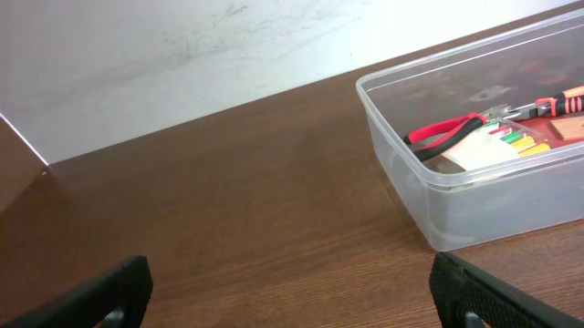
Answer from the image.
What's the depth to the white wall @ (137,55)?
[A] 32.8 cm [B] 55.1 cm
[B]
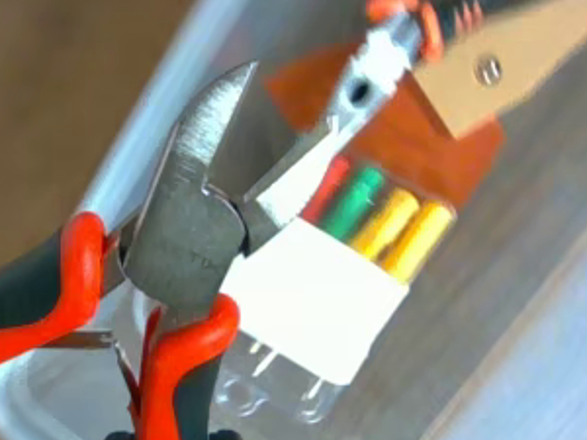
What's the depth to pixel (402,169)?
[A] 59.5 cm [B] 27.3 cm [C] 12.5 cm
[B]
